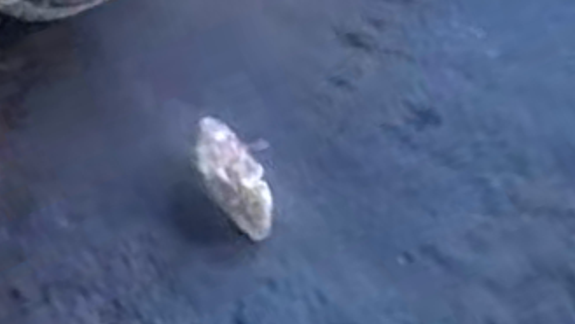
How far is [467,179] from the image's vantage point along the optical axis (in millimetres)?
1065

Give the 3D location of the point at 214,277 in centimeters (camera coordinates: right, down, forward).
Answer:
(-6.4, 10.1, 98.3)

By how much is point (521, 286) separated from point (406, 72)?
0.712 feet

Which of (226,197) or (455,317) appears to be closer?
(455,317)

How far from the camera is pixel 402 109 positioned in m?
1.084

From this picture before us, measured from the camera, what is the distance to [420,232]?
40.26 inches

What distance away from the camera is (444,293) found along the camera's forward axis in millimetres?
1011

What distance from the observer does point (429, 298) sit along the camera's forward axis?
1001mm

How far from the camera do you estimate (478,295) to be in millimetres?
1009

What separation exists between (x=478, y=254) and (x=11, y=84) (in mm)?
479

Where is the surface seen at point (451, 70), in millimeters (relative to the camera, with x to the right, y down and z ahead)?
(144, -80, 978)

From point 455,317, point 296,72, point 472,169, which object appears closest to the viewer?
point 455,317

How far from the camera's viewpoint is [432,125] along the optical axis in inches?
41.12

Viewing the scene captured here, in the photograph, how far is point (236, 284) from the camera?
101.8cm

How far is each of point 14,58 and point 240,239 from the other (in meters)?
0.277

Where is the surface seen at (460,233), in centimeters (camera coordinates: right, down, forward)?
(15.7, 6.5, 100.6)

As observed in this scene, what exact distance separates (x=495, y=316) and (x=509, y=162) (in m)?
0.169

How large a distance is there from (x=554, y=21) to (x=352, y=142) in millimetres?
359

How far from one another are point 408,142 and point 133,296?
0.308m

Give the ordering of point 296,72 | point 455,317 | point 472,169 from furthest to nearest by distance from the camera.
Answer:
1. point 296,72
2. point 472,169
3. point 455,317

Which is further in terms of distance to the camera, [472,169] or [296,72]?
[296,72]

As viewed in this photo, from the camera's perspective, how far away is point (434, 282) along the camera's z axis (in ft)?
3.363

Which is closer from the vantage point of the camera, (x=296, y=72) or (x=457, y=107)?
(x=457, y=107)
